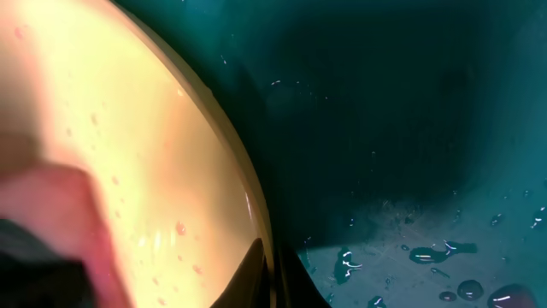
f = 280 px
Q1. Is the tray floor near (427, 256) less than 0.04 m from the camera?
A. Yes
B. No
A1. B. No

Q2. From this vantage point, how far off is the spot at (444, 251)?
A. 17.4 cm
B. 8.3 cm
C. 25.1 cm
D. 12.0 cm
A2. B. 8.3 cm

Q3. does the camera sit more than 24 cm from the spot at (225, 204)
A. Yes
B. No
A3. B. No

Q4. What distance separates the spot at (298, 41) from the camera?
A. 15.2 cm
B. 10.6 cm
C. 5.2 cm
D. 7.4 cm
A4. D. 7.4 cm

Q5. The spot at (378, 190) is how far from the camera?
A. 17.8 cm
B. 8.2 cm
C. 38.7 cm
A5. B. 8.2 cm

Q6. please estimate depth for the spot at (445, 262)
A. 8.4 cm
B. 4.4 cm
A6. A. 8.4 cm

